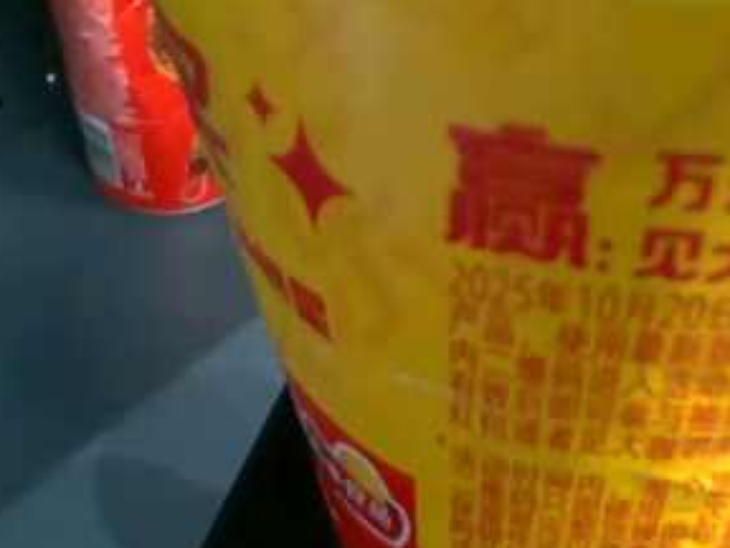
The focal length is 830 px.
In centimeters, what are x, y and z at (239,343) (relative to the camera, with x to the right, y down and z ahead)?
(-4.6, 2.6, 32.1)

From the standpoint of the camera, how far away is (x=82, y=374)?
0.302 metres

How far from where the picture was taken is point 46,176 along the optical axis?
1.208 ft

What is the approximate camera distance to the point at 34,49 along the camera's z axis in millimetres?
367

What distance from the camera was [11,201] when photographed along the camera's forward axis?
356 millimetres

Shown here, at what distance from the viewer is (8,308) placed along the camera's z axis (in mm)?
318

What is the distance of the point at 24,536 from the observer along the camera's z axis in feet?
0.850

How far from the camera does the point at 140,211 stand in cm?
35.2

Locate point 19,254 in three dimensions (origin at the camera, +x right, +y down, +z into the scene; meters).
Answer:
(-0.131, -0.007, 0.337)

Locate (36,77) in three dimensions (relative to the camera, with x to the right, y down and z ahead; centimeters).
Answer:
(-13.8, -8.3, 37.4)

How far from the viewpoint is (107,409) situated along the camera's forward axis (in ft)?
0.964

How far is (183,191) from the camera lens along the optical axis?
345 millimetres
